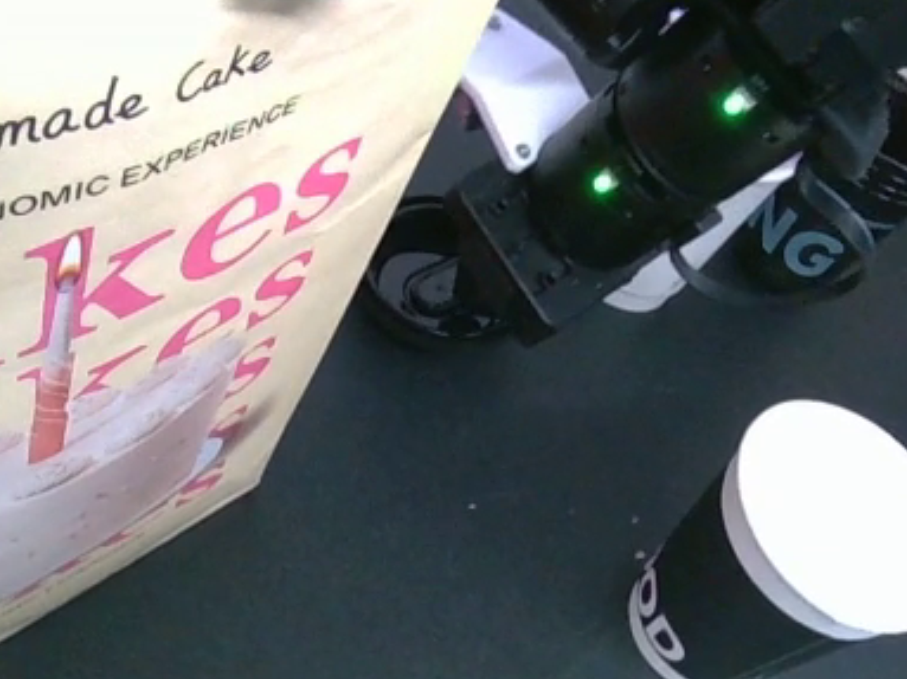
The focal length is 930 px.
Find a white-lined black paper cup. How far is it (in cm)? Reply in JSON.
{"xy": [818, 550], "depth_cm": 30.0}
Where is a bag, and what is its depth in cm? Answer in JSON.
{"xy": [53, 202], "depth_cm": 12.1}
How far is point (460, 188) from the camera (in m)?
0.333
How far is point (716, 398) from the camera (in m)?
0.481
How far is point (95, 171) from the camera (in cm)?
12.2
